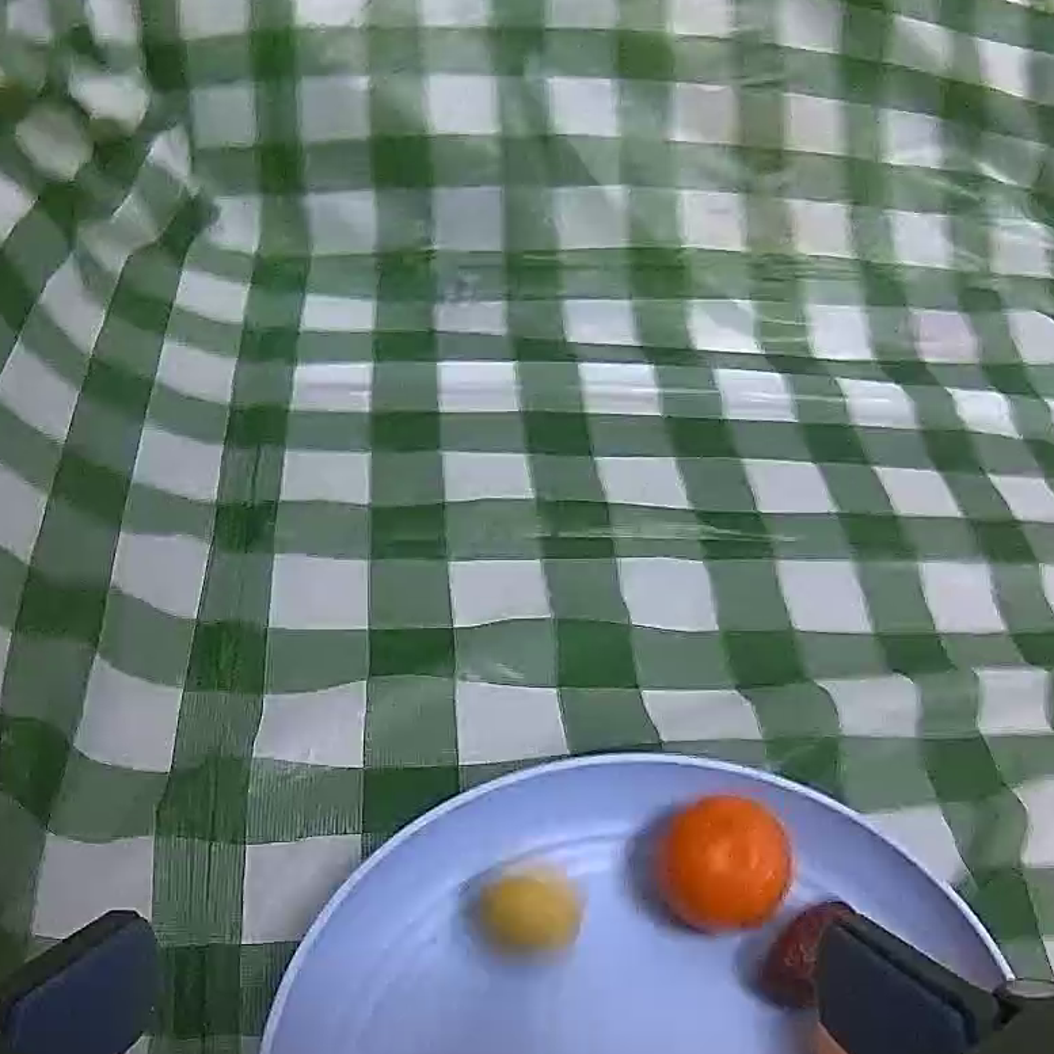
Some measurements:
For my lab report, what is the width of the dull yellow-green round fruit? Give it in millimetres. No need to be exact. Leave out the unit.
28
Do you think the dull yellow-green round fruit or the green checked cloth is closer to the camera?
dull yellow-green round fruit
How far would I have to move to get from the dull yellow-green round fruit seen at [527, 908] to the green checked cloth seen at [346, 295] in a straight line? Give it in millimetres. No need to be exact. Leave out the unit.
323
